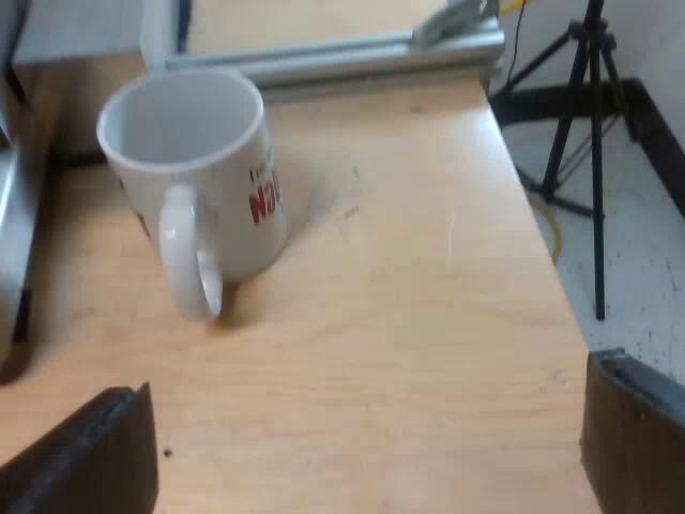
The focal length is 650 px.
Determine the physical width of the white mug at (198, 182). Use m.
Side to side, the width of the white mug at (198, 182) is about 0.075 meters.
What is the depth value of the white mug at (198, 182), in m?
From where the picture was taken, the white mug at (198, 182) is about 0.303 meters away.
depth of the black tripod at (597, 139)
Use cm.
The black tripod at (597, 139) lies at roughly 110.4 centimeters from the camera.
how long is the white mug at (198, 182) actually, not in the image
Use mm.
The overall length of the white mug at (198, 182) works out to 118 millimeters.
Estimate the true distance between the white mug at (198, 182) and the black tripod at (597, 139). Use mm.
Straight-line distance, the white mug at (198, 182) to the black tripod at (597, 139): 951 millimeters.
